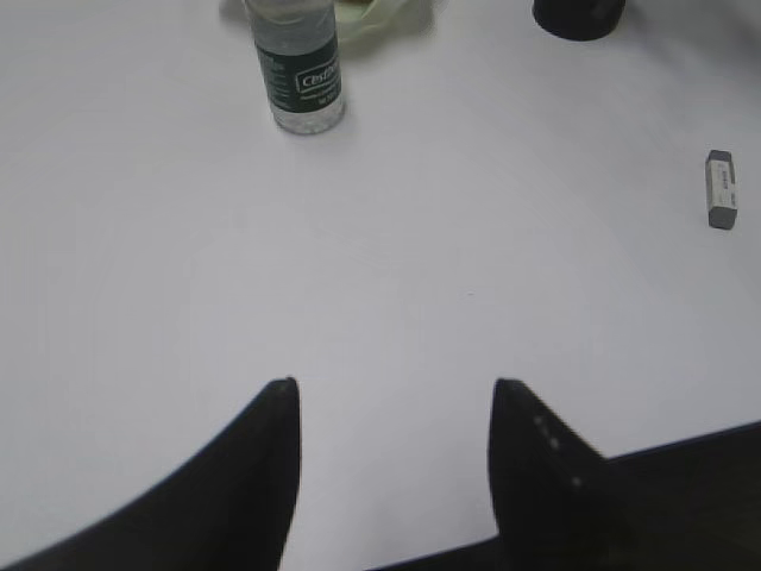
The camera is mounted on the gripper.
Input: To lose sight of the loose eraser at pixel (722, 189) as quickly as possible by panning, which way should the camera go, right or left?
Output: left
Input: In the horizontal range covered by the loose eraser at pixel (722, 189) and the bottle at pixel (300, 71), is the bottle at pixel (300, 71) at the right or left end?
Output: left
